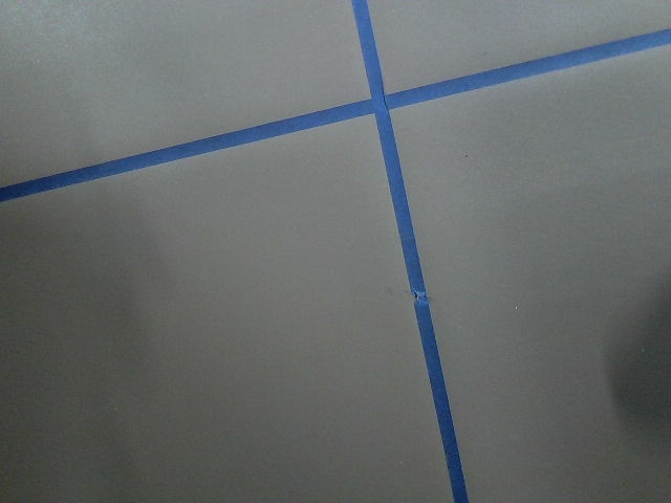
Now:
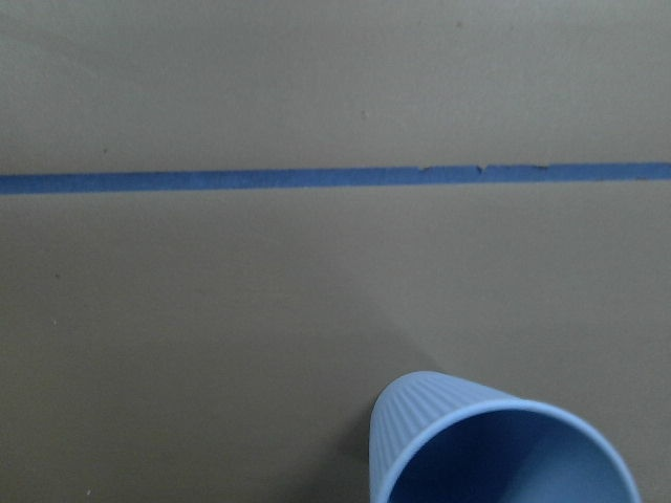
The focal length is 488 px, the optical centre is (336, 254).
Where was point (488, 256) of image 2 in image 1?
out of view
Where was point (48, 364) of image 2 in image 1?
[472, 221]
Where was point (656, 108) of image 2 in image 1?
out of view
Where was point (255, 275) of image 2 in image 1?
[619, 126]
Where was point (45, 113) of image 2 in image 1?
[436, 33]
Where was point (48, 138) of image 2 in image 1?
[442, 52]
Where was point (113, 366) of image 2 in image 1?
[520, 214]
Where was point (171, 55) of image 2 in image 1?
out of view
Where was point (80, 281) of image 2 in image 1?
[484, 156]
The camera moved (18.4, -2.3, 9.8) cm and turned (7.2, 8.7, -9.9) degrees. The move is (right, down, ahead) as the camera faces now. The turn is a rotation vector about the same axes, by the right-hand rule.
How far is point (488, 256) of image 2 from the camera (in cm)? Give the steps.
Match in image 1: out of view, so can't triangulate
Estimated depth: about 25.7 cm
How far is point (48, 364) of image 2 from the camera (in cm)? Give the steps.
Match in image 1: (472, 221)
Lens distortion: small
With the camera's turn undone = (472, 221) rotated by (-7.2, -8.7, 9.9) degrees = (394, 299)
Parallax in x = 394 - 48 = 346 px
Pixels from centre = 394 - 336 = 58 px
Depth = (focal length * move right - pixels from centre * move ahead) / parallax = (488 * 18.4 - 58 * 9.8) / 346 = (8979.2 - 568.4) / 346 = 8410.8 / 346 = 24.3 cm
